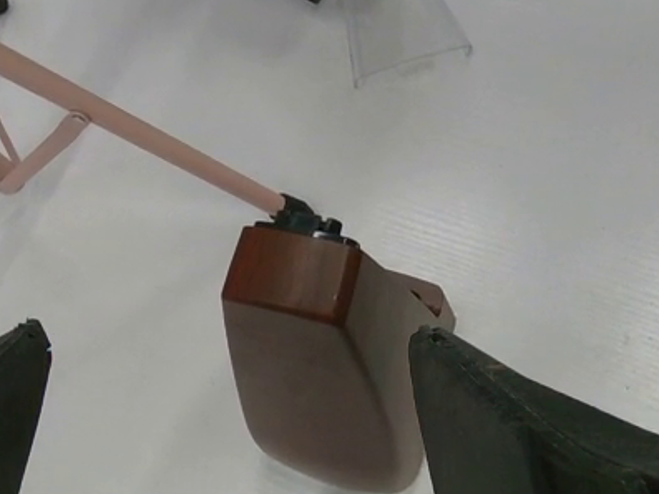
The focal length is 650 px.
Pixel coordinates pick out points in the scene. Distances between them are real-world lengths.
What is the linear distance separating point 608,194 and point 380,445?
218 millimetres

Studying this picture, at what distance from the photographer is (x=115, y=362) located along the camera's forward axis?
0.395 metres

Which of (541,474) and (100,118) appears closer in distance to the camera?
(541,474)

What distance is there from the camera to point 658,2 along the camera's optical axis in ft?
1.432

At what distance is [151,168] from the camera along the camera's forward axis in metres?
0.445

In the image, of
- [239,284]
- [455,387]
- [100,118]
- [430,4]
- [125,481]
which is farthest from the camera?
[430,4]

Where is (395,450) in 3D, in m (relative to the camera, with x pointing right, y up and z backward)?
(0.027, -0.085, -0.274)

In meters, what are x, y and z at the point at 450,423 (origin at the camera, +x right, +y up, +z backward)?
(0.022, -0.033, -0.124)

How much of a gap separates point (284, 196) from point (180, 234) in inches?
3.13

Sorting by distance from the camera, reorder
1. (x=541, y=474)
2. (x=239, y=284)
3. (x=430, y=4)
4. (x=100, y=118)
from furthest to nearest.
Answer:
(x=430, y=4) > (x=100, y=118) > (x=239, y=284) > (x=541, y=474)

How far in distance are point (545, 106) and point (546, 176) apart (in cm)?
4.8

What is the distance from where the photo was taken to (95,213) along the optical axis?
0.438 m

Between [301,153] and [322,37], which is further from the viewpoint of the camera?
[322,37]

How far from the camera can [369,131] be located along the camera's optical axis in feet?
1.415

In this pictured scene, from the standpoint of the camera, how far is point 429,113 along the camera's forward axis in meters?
0.430

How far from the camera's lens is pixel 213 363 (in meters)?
0.387

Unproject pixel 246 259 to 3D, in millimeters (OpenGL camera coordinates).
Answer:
(-25, -4, -196)

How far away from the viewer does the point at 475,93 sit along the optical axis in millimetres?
431

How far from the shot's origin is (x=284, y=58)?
463mm

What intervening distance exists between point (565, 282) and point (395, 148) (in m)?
0.130

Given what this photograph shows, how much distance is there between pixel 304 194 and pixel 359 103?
74mm

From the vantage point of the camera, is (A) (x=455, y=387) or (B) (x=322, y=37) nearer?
(A) (x=455, y=387)
